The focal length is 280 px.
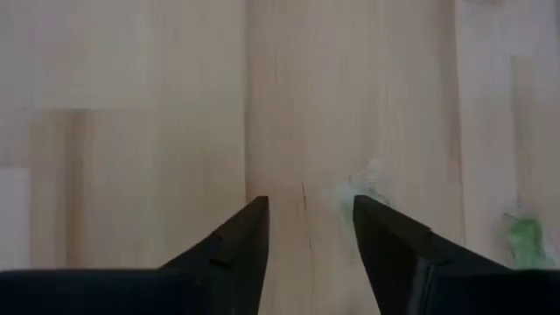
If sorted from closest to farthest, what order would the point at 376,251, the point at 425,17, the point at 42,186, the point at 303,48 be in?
the point at 376,251 < the point at 42,186 < the point at 303,48 < the point at 425,17

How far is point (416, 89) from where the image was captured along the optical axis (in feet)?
0.566

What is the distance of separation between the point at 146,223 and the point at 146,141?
0.038 metres

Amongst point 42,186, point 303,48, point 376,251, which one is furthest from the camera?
point 303,48

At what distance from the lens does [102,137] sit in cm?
12.7

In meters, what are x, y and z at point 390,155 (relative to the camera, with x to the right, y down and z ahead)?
(0.064, -0.003, 0.166)

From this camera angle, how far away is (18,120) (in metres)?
0.118

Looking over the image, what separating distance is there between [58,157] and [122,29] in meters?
0.065

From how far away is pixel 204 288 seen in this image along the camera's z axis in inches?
1.78

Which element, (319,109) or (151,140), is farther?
(319,109)

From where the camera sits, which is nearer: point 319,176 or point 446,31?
point 319,176

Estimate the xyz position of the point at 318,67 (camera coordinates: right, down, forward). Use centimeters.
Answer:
(2.0, -5.1, 15.6)

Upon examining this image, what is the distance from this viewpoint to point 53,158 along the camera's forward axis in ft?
0.398

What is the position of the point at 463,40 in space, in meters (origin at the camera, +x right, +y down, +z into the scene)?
(0.119, -0.078, 0.184)

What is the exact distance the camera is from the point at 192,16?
0.139 meters

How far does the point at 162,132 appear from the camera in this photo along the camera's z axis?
13.3 cm

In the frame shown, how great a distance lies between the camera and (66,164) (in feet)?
0.401

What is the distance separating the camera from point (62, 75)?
0.404 ft

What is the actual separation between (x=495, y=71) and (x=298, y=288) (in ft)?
0.628

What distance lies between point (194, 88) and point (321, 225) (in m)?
0.096

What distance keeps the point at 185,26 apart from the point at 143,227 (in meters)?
0.098

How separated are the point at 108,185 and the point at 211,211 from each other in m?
0.047

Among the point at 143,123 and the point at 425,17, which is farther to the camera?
the point at 425,17
